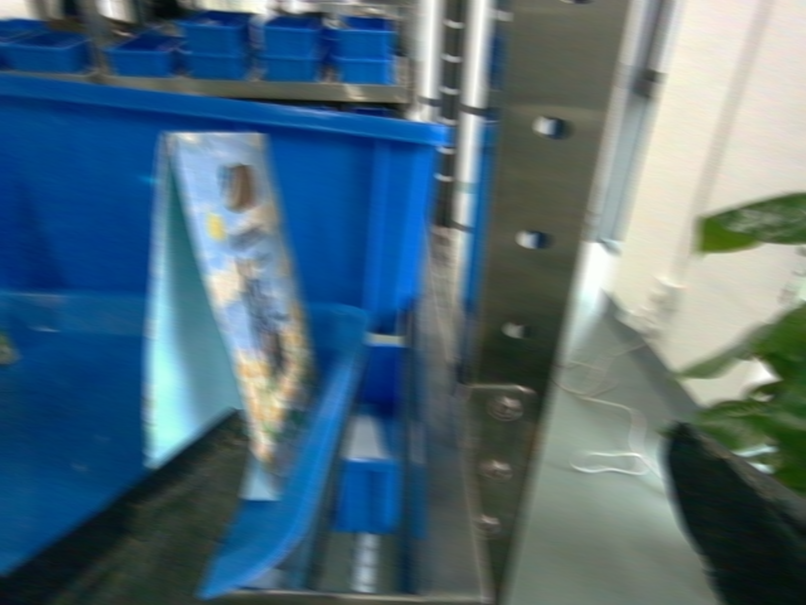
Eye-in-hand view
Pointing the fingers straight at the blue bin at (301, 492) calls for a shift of 5.4cm left and 8.6cm down.
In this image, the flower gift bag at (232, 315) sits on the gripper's left.
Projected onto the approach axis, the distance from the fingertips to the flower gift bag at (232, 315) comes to 9.4cm.
